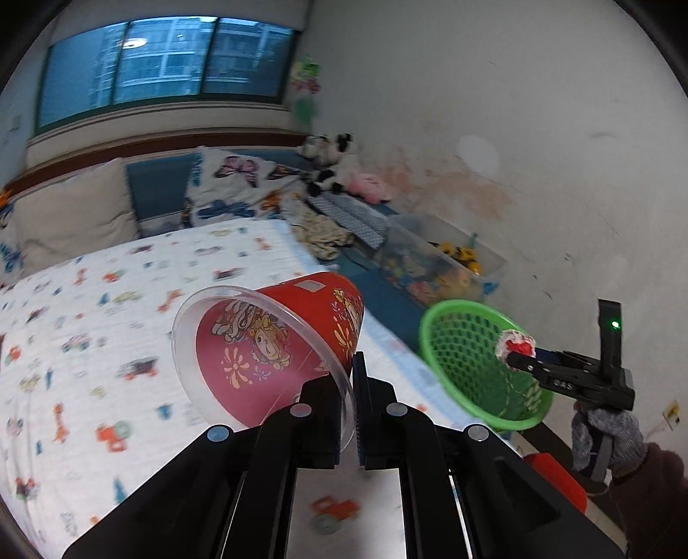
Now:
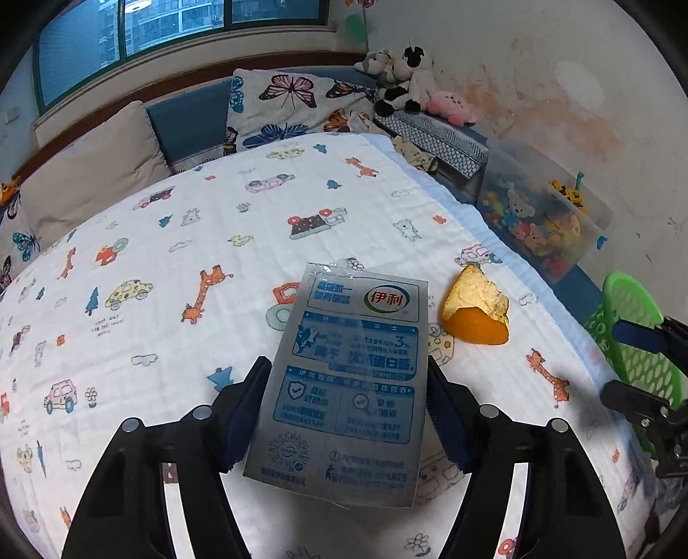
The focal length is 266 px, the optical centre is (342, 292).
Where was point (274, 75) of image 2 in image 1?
[228, 156]
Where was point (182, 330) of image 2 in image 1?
[159, 315]
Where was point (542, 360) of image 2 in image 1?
hidden
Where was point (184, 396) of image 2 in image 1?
[157, 340]
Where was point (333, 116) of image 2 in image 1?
[270, 196]
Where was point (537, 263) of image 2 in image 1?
hidden
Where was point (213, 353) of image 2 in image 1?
[173, 324]
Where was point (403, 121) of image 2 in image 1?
[328, 201]
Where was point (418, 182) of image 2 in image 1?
[295, 254]
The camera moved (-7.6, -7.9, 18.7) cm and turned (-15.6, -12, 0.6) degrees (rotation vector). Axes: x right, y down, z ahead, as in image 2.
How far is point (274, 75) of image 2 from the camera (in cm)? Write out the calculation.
In image 1: (228, 156)
Lens distortion: too large to triangulate
Depth ~ 69.7 cm
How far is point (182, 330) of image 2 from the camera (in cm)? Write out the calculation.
In image 1: (159, 315)
Lens distortion: too large to triangulate
Depth ~ 15.1 cm
